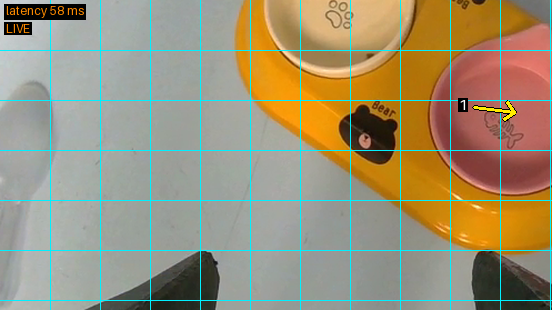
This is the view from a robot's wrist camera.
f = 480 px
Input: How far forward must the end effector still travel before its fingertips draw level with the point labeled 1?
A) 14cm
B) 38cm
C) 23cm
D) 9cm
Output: C) 23cm
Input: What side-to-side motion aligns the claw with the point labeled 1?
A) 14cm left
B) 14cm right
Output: B) 14cm right
